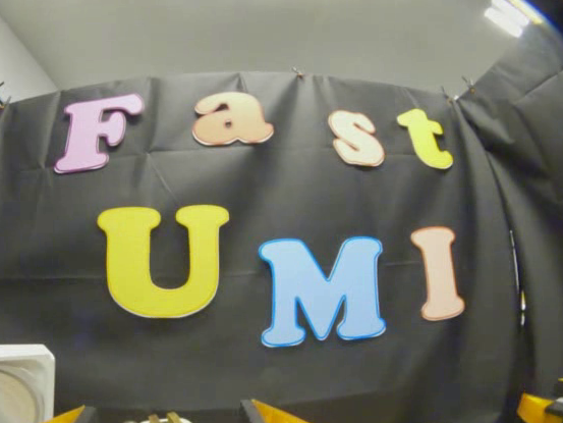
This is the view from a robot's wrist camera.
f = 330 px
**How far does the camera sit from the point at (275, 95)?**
119.3 centimeters

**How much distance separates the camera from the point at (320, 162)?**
108.0 centimeters

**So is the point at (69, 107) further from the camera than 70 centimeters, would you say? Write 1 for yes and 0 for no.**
1

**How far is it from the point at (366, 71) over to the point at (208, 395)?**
287.2 centimeters

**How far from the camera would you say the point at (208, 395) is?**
71.0 centimeters

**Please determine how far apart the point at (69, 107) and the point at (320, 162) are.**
97.4 centimeters

